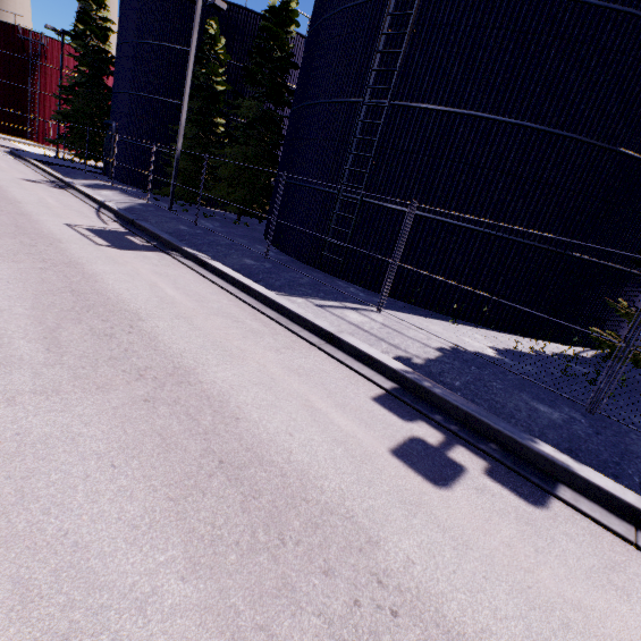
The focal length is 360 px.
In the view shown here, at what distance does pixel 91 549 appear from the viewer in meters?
2.60

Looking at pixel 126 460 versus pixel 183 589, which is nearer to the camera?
pixel 183 589

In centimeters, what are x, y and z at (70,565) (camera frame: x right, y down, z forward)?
(-170, 166, 247)

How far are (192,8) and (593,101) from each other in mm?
23045

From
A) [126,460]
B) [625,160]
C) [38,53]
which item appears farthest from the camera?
[38,53]

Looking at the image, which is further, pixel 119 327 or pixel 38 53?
pixel 38 53

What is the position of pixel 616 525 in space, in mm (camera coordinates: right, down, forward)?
(3433, 2376, 4430)

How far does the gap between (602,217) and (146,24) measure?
27654mm

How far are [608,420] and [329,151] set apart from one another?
37.8 feet

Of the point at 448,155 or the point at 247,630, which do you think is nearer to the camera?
the point at 247,630

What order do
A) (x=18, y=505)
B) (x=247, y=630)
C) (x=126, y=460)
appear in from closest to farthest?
1. (x=247, y=630)
2. (x=18, y=505)
3. (x=126, y=460)

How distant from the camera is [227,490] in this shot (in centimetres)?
341

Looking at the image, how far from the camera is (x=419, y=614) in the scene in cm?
286

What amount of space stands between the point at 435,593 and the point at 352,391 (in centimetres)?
304

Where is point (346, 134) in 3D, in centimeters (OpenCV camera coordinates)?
(91, -668, 1279)

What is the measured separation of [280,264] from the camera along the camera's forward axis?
13.1 metres

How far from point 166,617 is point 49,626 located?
2.14ft

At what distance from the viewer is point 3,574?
2.31 m

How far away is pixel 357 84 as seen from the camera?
1233 cm

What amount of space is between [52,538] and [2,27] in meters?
61.5

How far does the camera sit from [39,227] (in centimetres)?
983

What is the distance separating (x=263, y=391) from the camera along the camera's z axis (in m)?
5.15

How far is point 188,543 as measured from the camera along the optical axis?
2843mm
